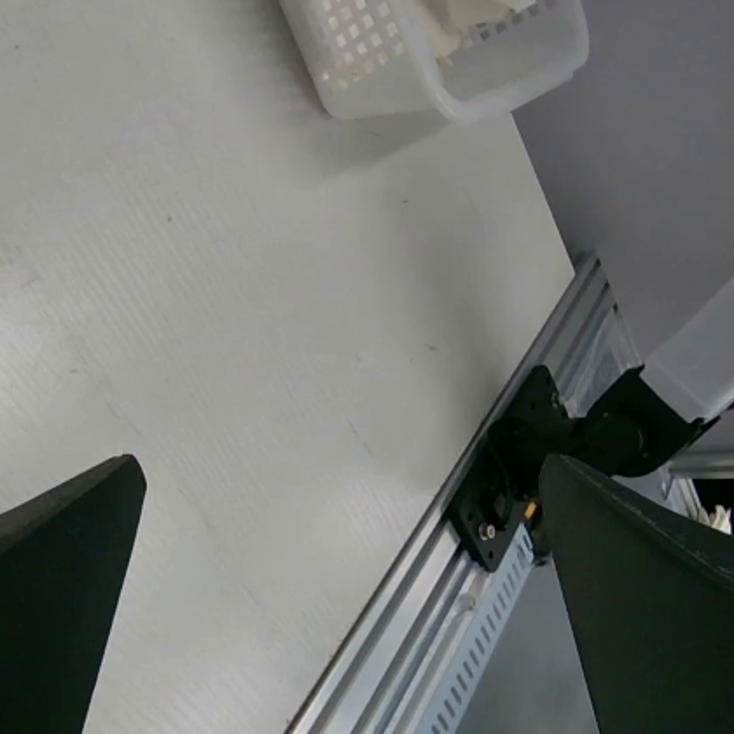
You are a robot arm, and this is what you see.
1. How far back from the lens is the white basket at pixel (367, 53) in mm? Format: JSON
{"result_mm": 423}
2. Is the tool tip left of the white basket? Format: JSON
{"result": true}
